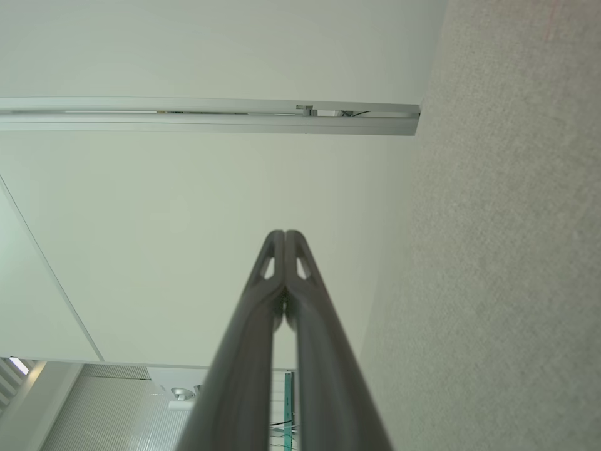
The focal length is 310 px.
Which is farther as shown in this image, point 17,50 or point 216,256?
point 216,256

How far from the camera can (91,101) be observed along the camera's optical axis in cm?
62.2

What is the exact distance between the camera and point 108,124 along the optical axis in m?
0.647

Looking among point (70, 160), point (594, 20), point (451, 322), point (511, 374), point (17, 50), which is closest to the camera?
point (594, 20)

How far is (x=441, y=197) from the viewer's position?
0.947 ft

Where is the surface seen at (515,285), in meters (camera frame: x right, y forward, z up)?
(0.132, 0.190, -0.037)

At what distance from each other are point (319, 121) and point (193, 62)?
27.8 centimetres

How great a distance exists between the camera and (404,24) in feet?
1.831

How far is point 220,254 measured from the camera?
2.854ft

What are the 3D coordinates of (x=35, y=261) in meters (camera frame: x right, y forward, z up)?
(-0.792, 0.867, -0.108)

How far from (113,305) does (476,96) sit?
1.136 m

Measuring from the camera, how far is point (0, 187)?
726 mm

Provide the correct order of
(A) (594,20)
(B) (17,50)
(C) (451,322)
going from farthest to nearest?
(B) (17,50) → (C) (451,322) → (A) (594,20)

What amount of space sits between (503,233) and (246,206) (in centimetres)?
63.6

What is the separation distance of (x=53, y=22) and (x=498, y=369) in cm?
82.9

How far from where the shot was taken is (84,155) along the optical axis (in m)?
0.686

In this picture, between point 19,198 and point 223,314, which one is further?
point 223,314

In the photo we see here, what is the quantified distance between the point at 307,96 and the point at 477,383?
0.570 metres

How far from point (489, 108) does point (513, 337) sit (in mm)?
157

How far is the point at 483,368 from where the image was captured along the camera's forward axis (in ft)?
0.717

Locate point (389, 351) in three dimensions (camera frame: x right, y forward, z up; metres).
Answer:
(0.121, 0.421, -0.171)

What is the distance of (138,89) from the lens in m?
0.611

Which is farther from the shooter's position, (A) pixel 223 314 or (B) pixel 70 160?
(A) pixel 223 314
